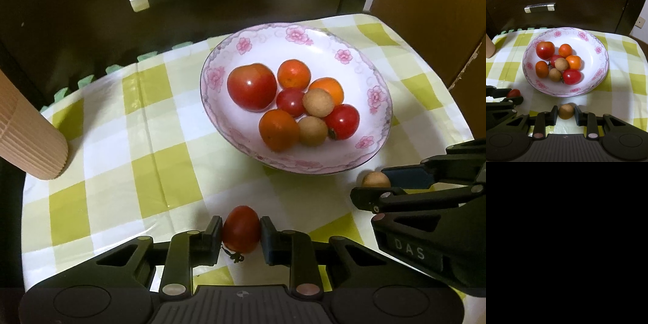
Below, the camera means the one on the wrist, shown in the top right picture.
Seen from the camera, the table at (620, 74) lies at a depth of 7.7 inches.
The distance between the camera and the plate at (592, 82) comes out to 6.6 inches.
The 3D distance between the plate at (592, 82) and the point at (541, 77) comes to 3.9 inches.
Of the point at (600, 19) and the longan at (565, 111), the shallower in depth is the longan at (565, 111).
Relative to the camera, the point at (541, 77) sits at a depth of 7.1 inches.
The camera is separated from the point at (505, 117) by 3.4 inches.
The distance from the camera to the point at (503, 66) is 8.5 inches.
